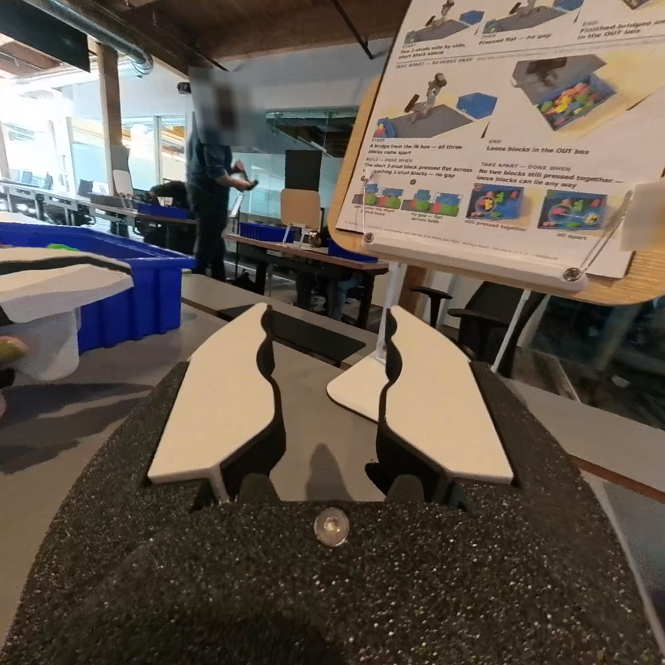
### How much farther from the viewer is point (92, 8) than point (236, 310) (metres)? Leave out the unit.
2.9

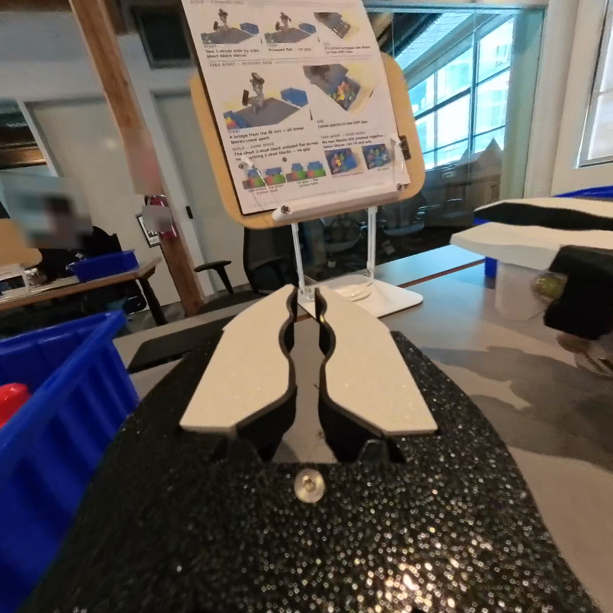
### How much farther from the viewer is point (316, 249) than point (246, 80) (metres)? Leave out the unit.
3.2

